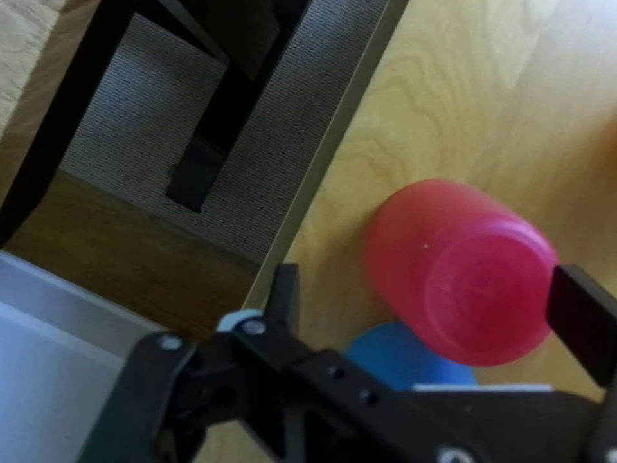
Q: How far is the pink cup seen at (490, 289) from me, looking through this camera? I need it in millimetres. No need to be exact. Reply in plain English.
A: It's roughly 158 millimeters from the lens.
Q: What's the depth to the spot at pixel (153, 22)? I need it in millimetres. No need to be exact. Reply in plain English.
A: 891 millimeters.
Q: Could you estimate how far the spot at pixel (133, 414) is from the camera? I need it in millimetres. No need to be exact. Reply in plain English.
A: 88 millimeters.
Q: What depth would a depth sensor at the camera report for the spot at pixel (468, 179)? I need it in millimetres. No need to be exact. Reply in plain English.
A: The spot at pixel (468, 179) sits about 238 millimeters away.
